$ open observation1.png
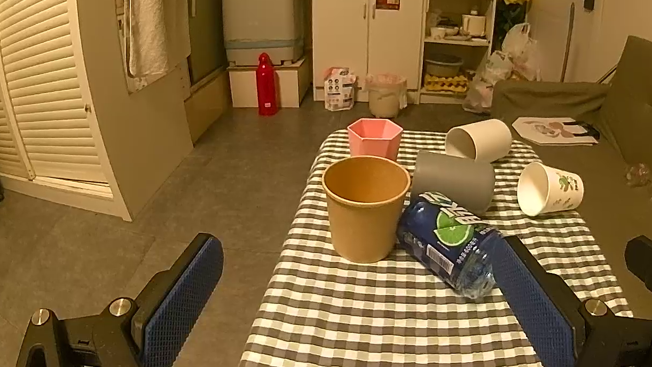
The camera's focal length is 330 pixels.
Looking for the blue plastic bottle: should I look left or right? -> right
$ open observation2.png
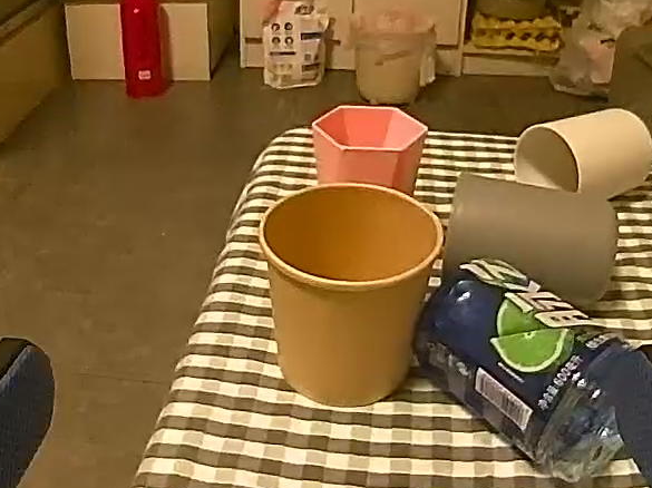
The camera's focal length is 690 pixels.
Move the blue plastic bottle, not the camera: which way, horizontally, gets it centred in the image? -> left
